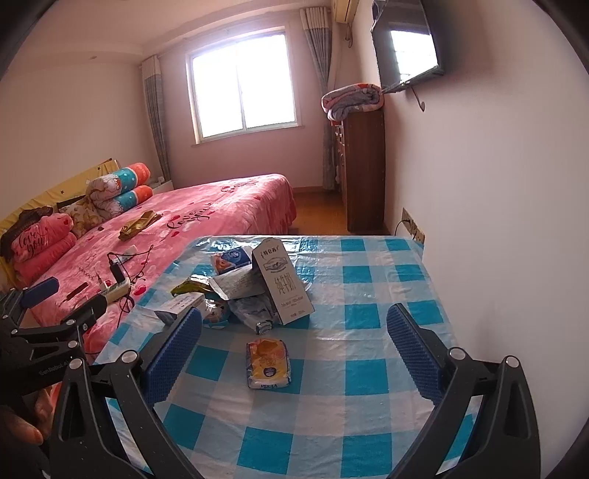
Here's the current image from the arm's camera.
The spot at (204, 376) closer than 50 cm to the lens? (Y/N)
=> Y
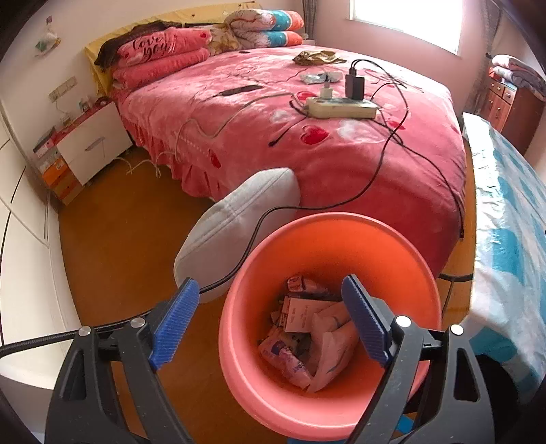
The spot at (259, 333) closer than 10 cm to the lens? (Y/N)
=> N
